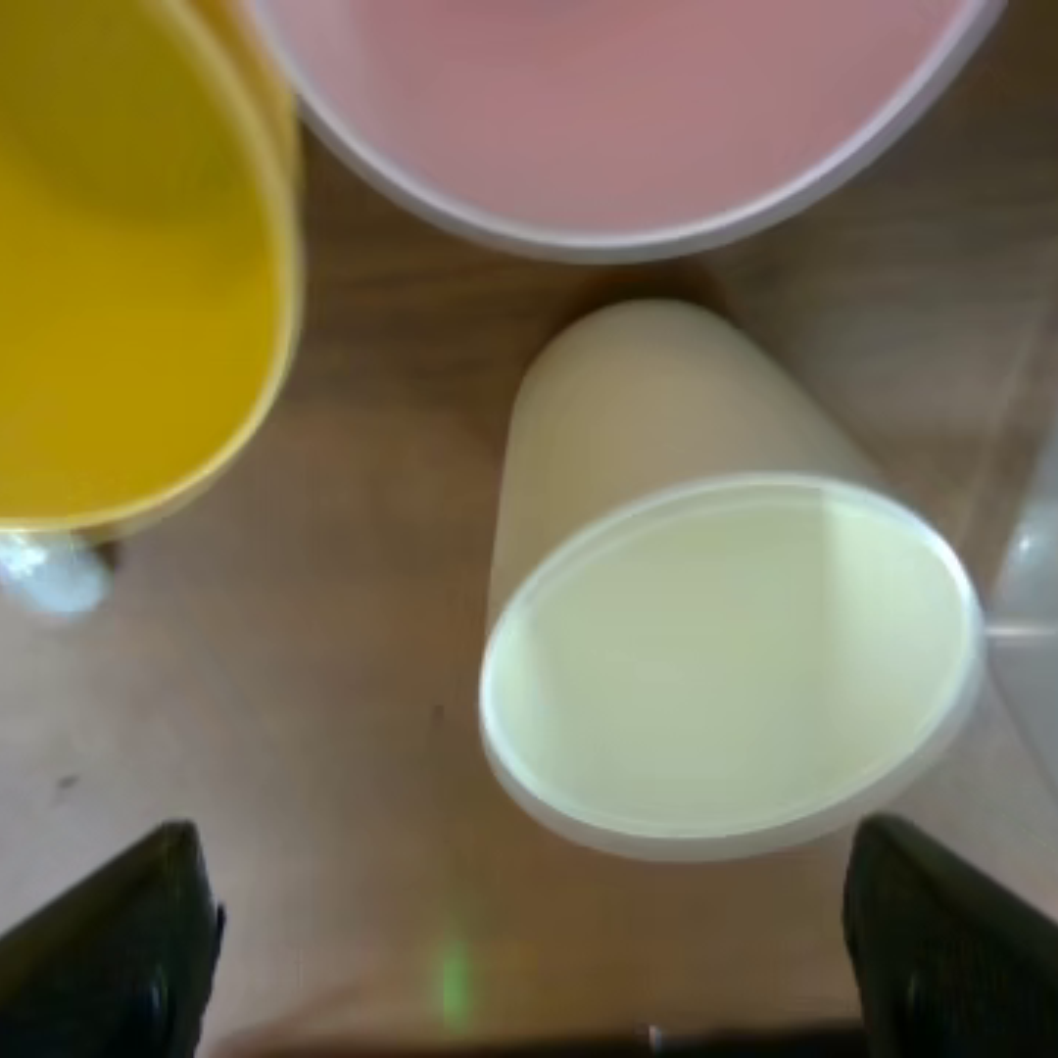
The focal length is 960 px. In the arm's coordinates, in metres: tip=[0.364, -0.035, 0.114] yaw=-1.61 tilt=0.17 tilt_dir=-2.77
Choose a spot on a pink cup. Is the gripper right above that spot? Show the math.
Pink cup: pixel (601, 130)
Going straight down, the gripper lands at: (514, 605)
Gap right in the image ≈ 0.011 m
Gap up in the image ≈ 0.059 m
Image right, in the arm's axes = (cos(yaw), sin(yaw)) = (cos(-1.61), sin(-1.61)) = (-0.039, -0.999)
Image up, in the arm's axes = (-sin(yaw), cos(yaw)) = (0.999, -0.039)
Move = gap right × image right + gap up × image up = 0.011 × (-0.039, -0.999) + 0.059 × (0.999, -0.039) = (0.059, -0.013) m
Target = tip + move = (0.364, -0.035) + (0.059, -0.013) = (0.423, -0.048) m
Length of the move = √(0.059² + (-0.013)²) = 0.060 m
Lined up (within 0.02 m)? 0.060 ≥ 0.02, so no
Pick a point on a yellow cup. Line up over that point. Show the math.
Yellow cup: pixel (24, 145)
Going straight down, the gripper lands at: (514, 605)
Gap right in the image ≈ -0.077 m
Gap up in the image ≈ 0.045 m
Image right, in the arm's axes = (cos(yaw), sin(yaw)) = (cos(-1.61), sin(-1.61)) = (-0.039, -0.999)
Image up, in the arm's axes = (-sin(yaw), cos(yaw)) = (0.999, -0.039)
Move = gap right × image right + gap up × image up = -0.077 × (-0.039, -0.999) + 0.045 × (0.999, -0.039) = (0.048, 0.075) m
Target = tip + move = (0.364, -0.035) + (0.048, 0.075) = (0.412, 0.040) m
Length of the move = √(0.048² + 0.075²) = 0.089 m
Lined up before the move (within 0.02 m)? 0.089 ≥ 0.02, so no
